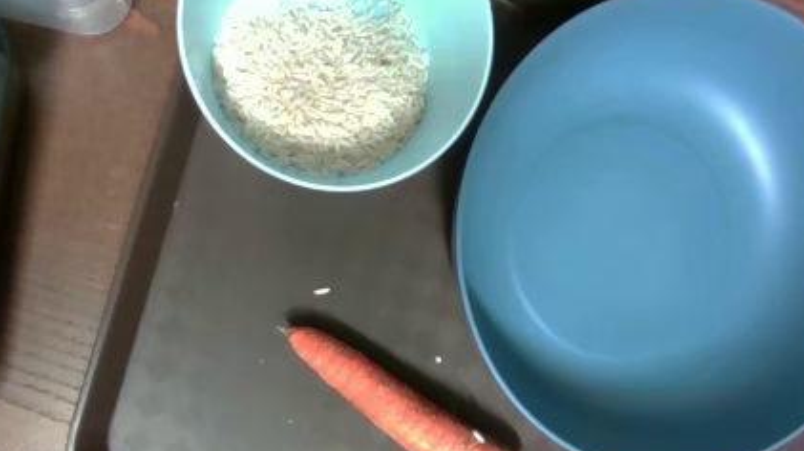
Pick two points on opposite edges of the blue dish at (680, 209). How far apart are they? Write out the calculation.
Actual size ≈ 19.9 cm
Opposite edges: (569, 448), (786, 14)
Apparent size = √((786 − 569)² + (448 − 14)²) = 485 px
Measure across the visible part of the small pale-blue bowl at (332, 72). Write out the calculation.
Actual size ≈ 11.5 cm
Opposite edges: (186, 72), (487, 72)
Apparent size = 487 − 186 = 301 px
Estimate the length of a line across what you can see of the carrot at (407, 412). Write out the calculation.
Actual size ≈ 2.3 cm
Opposite edges: (391, 437), (419, 394)
Apparent size = √((419 − 391)² + (437 − 394)²) = 51 px
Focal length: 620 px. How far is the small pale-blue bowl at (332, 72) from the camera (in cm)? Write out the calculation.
Depth = focal length × actual size / apparent size = 620 × 11.5 / 301 = 23.7 cm
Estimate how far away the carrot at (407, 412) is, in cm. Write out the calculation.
Depth = focal length × actual size / apparent size = 620 × 2.3 / 51 = 28.0 cm
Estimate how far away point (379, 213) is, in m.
0.284
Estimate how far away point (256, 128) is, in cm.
25.2
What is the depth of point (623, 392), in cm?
29.8
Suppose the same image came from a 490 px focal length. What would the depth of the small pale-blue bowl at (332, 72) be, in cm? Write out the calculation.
Depth = focal length × actual size / apparent size = 490 × 11.5 / 301 = 18.7 cm
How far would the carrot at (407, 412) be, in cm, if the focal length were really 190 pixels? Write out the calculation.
Depth = focal length × actual size / apparent size = 190 × 2.3 / 51 = 8.6 cm
